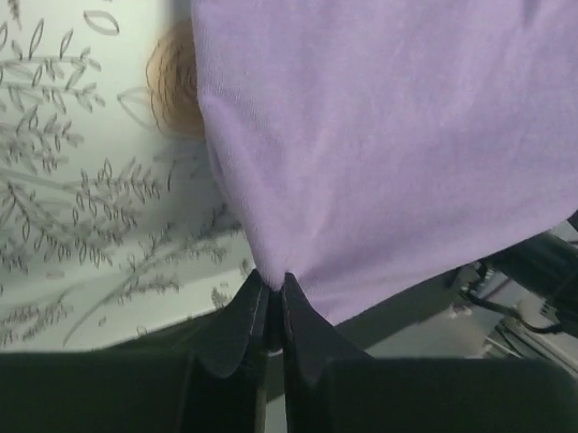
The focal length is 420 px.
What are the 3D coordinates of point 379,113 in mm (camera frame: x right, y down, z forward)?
(37, -42, 174)

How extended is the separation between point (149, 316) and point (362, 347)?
0.240m

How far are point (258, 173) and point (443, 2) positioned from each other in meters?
0.106

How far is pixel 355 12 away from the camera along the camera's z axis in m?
0.151

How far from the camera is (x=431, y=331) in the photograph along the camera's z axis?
19.38 inches

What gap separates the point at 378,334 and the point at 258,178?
0.282 m

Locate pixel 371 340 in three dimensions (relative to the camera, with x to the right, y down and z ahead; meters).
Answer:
(0.074, 0.111, 0.377)

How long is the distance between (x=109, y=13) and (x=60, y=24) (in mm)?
13

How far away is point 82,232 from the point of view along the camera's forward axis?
14.0cm

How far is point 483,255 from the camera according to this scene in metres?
0.202

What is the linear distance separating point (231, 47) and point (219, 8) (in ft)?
0.037

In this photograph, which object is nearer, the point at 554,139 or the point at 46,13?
the point at 46,13

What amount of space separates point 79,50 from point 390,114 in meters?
0.119

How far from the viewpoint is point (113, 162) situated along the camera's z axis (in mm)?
134

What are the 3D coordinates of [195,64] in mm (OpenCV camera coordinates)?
(-30, -48, 134)

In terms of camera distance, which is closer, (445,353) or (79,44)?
(79,44)

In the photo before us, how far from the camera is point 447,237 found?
19.2cm

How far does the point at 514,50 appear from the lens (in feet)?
0.673

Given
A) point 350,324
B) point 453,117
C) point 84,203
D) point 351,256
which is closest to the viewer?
point 84,203

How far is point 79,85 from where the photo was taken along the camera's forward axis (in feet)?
0.378

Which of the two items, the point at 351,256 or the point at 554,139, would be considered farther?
the point at 554,139

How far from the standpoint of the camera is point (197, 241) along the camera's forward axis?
0.176 meters

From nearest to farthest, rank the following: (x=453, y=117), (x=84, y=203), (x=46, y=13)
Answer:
(x=46, y=13) < (x=84, y=203) < (x=453, y=117)
